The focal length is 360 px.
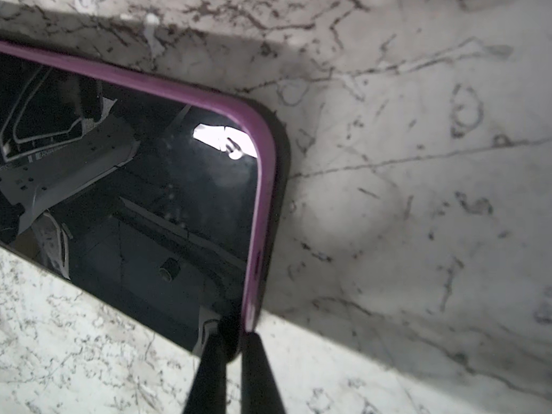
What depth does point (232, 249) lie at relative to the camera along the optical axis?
0.096m

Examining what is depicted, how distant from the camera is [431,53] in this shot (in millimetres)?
73

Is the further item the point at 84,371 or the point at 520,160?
the point at 84,371

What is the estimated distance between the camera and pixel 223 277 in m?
0.101

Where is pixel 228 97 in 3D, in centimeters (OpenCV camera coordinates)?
(-1.2, -2.6, 8.7)

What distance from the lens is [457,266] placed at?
0.090 meters

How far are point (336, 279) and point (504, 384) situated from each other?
43 millimetres

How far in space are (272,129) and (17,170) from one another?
89 millimetres

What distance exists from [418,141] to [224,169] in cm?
4.4

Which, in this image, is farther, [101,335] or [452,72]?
[101,335]

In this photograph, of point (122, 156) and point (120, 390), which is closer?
point (122, 156)

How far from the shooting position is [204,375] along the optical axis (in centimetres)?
8.1

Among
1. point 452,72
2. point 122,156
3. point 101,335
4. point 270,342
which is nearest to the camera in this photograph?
point 452,72

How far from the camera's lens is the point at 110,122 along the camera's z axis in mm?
92

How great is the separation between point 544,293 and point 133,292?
10.7 centimetres

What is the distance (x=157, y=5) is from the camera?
0.084 metres

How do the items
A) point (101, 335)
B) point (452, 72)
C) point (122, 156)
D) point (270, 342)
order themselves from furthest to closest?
point (101, 335) > point (270, 342) > point (122, 156) > point (452, 72)

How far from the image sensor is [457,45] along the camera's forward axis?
71 mm

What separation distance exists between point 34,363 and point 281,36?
0.183 metres

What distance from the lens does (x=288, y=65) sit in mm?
82

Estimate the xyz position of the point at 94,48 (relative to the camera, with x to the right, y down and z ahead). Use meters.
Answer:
(-0.053, -0.044, 0.095)

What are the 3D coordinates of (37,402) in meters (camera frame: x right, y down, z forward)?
(-0.122, 0.092, 0.184)

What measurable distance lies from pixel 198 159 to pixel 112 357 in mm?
102
